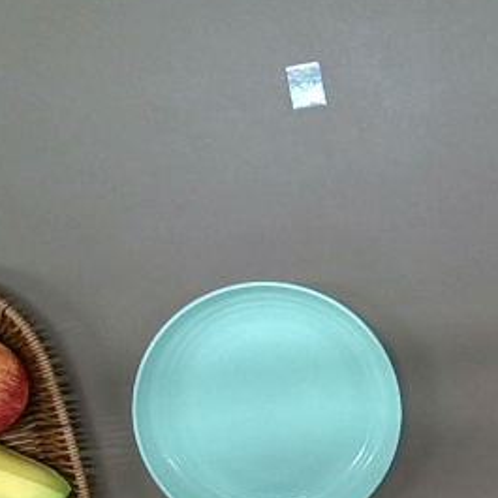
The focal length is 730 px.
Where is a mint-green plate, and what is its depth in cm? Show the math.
Location: (265, 386)
Edges: (132, 410), (401, 410)
Span in the image = 401 − 132 = 269 px
Actual span ≈ 19.9 cm
Depth = focal length × actual span ÷ span in the image = 730 × 19.9 ÷ 269 = 54.0 cm
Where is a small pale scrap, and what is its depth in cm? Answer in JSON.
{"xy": [307, 91], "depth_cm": 52.0}
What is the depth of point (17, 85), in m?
0.519
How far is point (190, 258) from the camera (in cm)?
54.2
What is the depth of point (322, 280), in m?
0.545
